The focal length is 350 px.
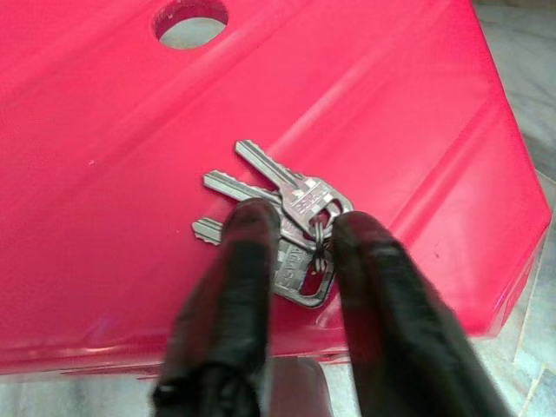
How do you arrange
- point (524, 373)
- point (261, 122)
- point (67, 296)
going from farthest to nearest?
point (524, 373)
point (261, 122)
point (67, 296)

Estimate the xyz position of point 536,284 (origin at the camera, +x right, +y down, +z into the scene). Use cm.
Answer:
(41.8, 13.0, 55.8)

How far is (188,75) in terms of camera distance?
12.7 centimetres

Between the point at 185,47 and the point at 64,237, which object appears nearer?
the point at 64,237

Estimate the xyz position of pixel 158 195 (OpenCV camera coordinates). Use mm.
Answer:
(-37, -2, 110)

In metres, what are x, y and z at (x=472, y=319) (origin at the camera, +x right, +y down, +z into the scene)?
(0.064, 0.038, 0.114)

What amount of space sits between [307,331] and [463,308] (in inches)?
2.05

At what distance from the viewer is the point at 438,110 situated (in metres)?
0.13

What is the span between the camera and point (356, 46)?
14.0 cm

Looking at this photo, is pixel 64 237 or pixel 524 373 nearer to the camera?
pixel 64 237

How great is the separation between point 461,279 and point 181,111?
111 millimetres

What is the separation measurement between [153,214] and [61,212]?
0.093ft

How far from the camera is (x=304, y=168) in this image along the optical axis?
0.13 m

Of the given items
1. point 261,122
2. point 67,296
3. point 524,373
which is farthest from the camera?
point 524,373

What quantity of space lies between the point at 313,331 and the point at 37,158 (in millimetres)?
104

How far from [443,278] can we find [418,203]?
26 mm

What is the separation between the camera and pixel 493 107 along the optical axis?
133 millimetres

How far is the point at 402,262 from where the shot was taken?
0.07 m

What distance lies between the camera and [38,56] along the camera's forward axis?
0.13 m

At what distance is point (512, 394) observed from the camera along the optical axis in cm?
49.9

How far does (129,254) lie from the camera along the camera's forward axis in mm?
106

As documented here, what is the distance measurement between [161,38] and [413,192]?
11.3 cm

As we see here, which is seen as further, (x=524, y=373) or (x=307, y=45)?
(x=524, y=373)
